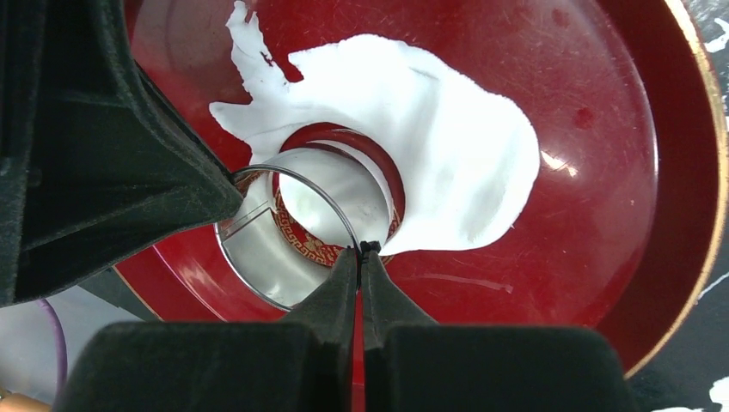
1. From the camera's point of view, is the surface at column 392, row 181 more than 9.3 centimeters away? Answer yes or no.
Yes
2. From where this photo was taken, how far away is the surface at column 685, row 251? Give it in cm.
Around 13.9 centimeters
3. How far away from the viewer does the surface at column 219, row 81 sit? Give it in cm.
Around 17.1 centimeters
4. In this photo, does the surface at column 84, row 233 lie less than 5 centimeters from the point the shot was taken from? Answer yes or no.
No
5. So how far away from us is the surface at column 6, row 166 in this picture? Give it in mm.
Around 67 millimeters
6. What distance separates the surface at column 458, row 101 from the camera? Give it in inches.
Around 5.6 inches
